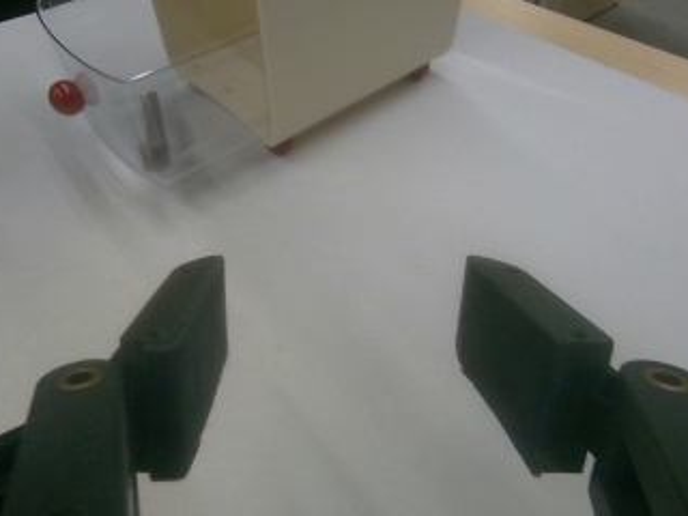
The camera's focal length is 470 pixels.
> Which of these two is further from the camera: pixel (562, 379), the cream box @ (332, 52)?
The cream box @ (332, 52)
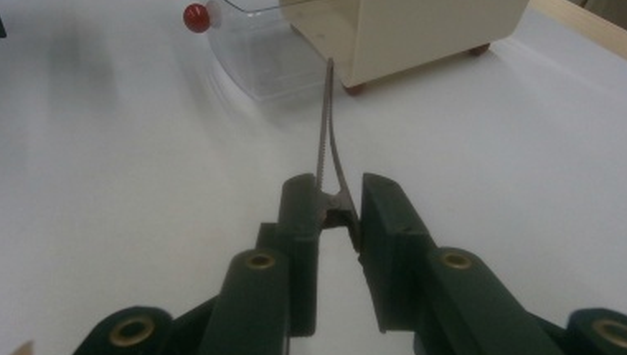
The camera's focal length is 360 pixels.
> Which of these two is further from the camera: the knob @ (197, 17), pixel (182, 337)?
The knob @ (197, 17)
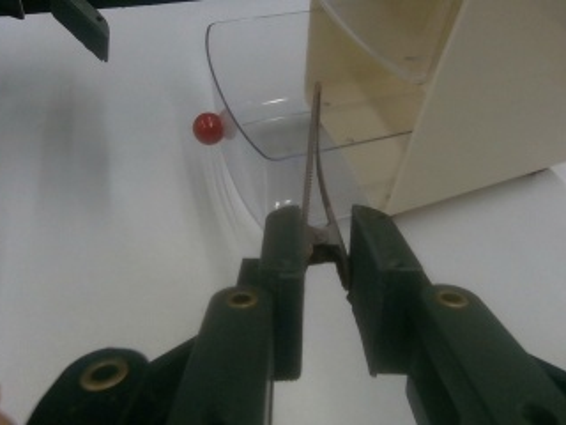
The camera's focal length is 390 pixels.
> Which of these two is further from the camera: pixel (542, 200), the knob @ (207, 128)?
Pixel (542, 200)
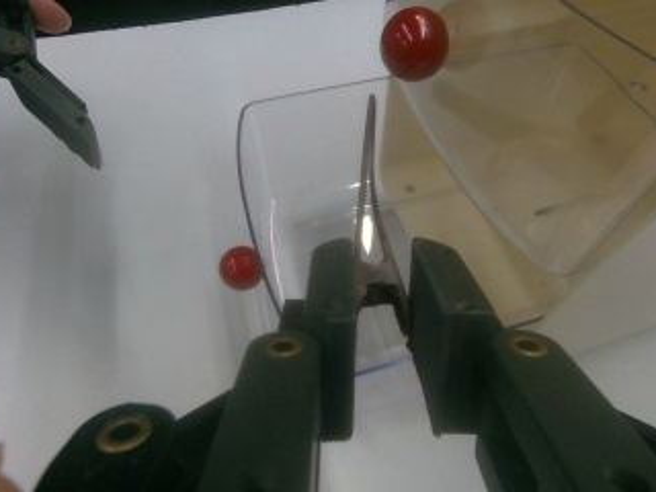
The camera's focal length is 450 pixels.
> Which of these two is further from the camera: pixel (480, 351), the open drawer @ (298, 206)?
The open drawer @ (298, 206)
